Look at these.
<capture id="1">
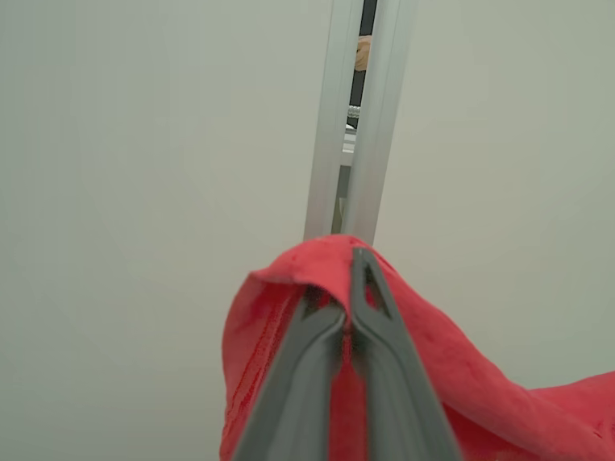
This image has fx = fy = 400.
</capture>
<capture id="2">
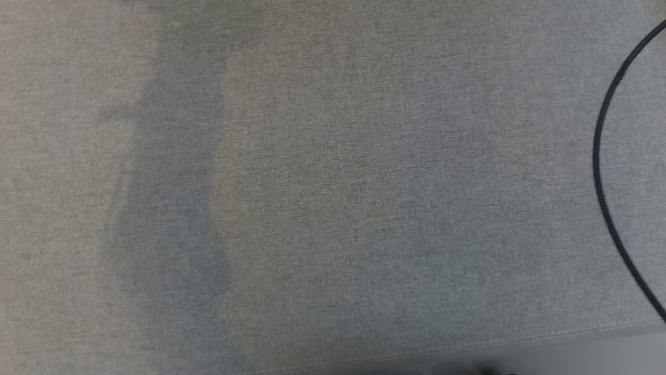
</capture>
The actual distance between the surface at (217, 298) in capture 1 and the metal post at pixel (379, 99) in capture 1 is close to 26.7 cm.
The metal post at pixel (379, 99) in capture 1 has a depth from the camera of 40.7 cm.
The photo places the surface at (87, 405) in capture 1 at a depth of 40.9 cm.
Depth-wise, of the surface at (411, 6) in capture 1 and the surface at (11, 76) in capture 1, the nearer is the surface at (11, 76) in capture 1.
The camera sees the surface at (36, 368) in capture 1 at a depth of 38.6 cm.
